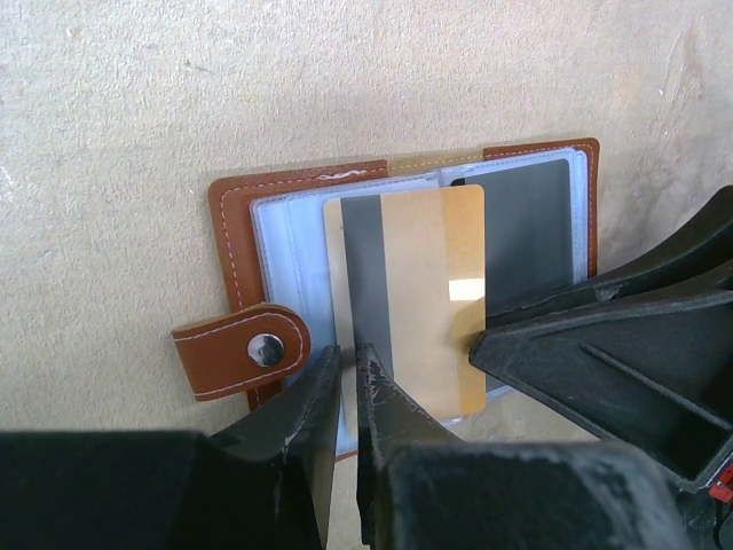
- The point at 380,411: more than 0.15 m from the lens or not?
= Nope
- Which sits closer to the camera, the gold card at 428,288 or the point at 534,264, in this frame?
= gold card at 428,288
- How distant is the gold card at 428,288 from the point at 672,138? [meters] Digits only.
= 0.166
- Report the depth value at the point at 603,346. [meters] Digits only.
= 0.143
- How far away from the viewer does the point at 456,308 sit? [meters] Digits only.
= 0.157
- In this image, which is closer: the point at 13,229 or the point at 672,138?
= point at 13,229
